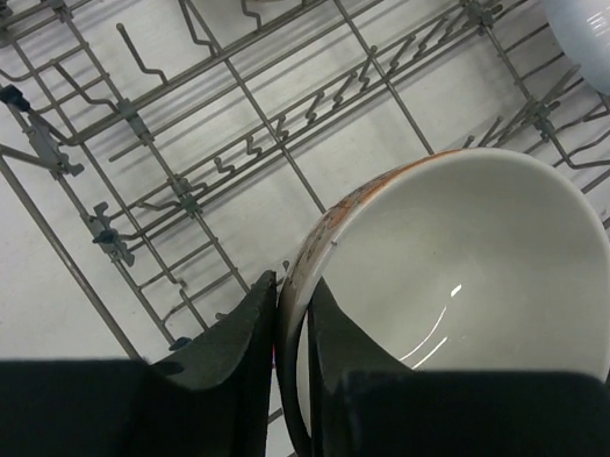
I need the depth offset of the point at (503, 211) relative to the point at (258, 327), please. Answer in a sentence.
From the viewpoint, the point at (503, 211) is farther than the point at (258, 327) by approximately 5.3 centimetres.
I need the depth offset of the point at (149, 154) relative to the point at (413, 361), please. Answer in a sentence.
From the viewpoint, the point at (149, 154) is farther than the point at (413, 361) by approximately 20.3 centimetres.
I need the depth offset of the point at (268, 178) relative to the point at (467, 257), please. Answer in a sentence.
From the viewpoint, the point at (268, 178) is farther than the point at (467, 257) by approximately 22.3 centimetres.
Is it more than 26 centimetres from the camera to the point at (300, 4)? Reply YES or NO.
YES
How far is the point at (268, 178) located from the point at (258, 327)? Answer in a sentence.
As the crow flies, the point at (268, 178) to the point at (258, 327) is 31.0 centimetres.
